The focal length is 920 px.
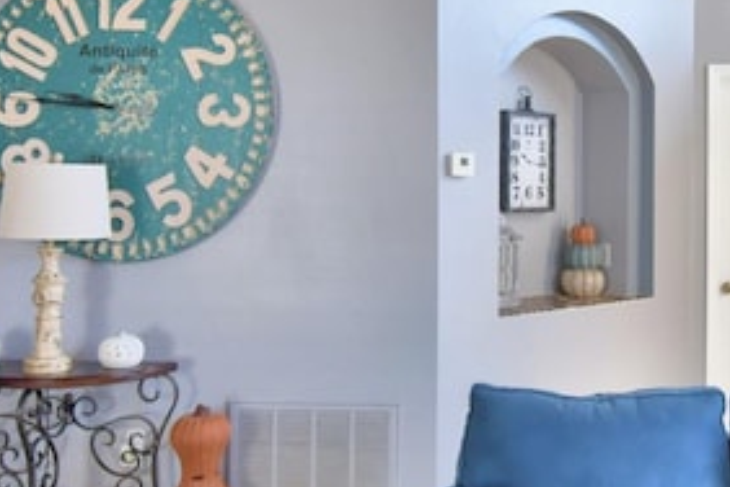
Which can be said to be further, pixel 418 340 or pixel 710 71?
pixel 710 71

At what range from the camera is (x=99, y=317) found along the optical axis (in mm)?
3679

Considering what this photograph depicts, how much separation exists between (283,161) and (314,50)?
1.44ft

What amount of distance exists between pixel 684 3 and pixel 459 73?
1.46 meters

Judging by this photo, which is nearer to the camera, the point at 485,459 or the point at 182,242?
the point at 485,459

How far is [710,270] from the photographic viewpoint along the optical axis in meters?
4.32

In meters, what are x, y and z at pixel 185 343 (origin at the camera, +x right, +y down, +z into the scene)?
(-0.66, 0.37, 3.65)

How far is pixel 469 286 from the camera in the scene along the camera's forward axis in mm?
3593

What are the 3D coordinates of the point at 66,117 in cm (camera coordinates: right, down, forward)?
(-111, -48, 363)

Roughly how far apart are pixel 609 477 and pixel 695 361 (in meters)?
2.34

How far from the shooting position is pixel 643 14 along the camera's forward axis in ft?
13.4

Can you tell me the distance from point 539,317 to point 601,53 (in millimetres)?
1274

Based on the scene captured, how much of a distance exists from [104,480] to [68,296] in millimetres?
707

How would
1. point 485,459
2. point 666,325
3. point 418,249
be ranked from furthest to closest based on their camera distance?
point 666,325 > point 418,249 > point 485,459

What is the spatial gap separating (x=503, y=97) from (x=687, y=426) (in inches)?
90.1

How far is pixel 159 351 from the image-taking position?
366 cm

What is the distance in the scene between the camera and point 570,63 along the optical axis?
14.1 feet

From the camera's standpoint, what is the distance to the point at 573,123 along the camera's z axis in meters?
4.45

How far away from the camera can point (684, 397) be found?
2.29 meters

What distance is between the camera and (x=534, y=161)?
169 inches

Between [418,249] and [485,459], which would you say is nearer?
[485,459]

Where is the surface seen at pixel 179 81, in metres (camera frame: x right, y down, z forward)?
(-0.68, -0.61, 3.56)

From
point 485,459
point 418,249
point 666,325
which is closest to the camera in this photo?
point 485,459
